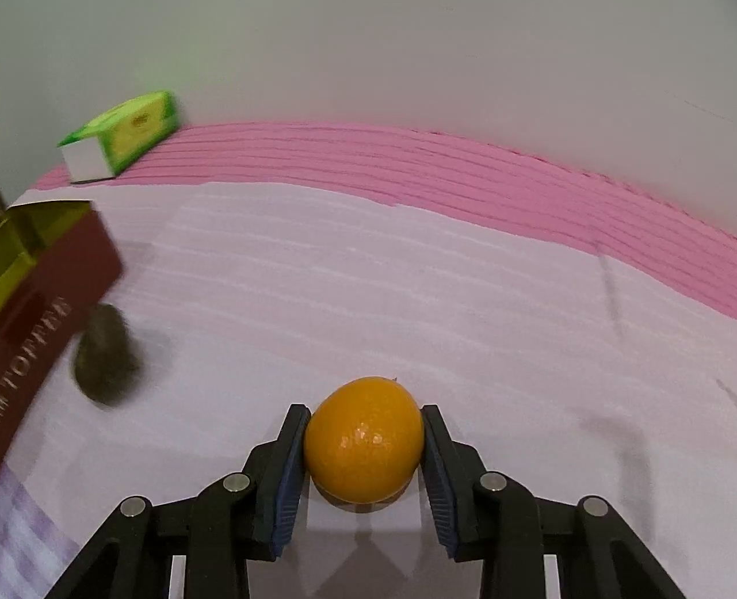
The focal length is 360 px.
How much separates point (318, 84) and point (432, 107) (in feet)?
0.379

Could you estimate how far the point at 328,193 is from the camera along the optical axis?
9.06 inches

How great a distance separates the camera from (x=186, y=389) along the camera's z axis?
130mm

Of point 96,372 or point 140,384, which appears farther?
point 140,384

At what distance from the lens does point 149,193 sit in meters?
0.251

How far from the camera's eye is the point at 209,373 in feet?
0.445

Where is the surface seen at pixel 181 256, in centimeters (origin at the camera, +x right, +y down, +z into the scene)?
(-11.1, -2.7, 18.8)

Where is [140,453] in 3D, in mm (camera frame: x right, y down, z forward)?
(-90, 59, 108)

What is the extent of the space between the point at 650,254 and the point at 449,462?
0.777 ft

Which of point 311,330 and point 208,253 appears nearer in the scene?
point 311,330

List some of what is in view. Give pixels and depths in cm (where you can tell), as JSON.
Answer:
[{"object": "dark brown fruit", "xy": [103, 359], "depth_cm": 10.7}, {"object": "toffee tin", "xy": [20, 348]}]

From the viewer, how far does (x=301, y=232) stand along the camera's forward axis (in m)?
0.201

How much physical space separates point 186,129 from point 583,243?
1.436ft

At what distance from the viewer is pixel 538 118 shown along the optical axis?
0.888 feet

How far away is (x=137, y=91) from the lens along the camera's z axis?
0.338 m

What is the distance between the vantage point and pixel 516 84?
25.6 cm

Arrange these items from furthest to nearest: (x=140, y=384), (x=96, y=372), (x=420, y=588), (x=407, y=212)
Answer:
(x=407, y=212) → (x=140, y=384) → (x=96, y=372) → (x=420, y=588)

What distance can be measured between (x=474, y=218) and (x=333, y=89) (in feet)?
0.686
